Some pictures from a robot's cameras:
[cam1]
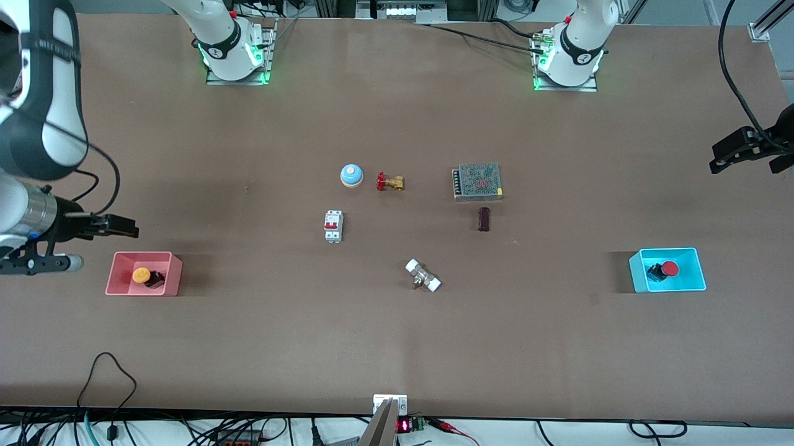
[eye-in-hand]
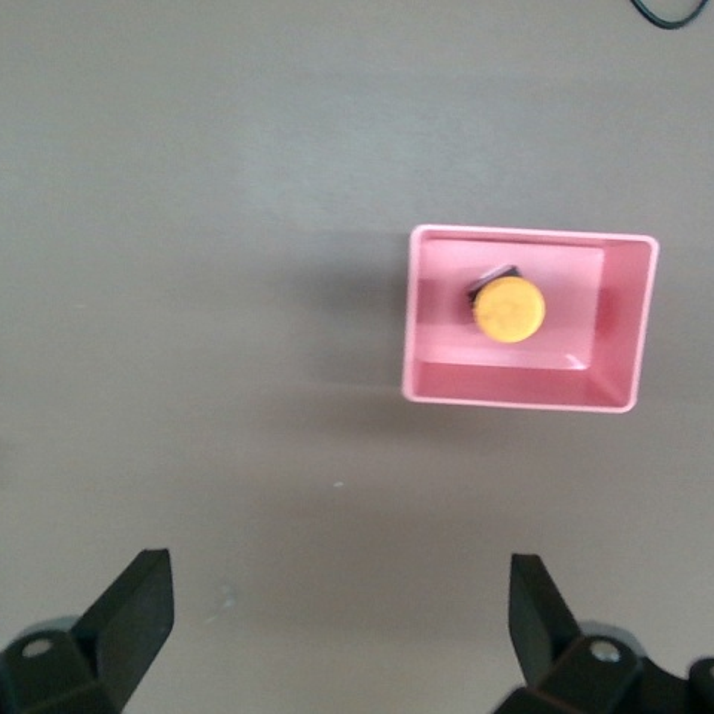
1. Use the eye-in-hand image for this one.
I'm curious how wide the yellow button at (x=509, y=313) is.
0.041 m
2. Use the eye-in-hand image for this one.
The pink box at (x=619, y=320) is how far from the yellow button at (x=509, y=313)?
0.092 m
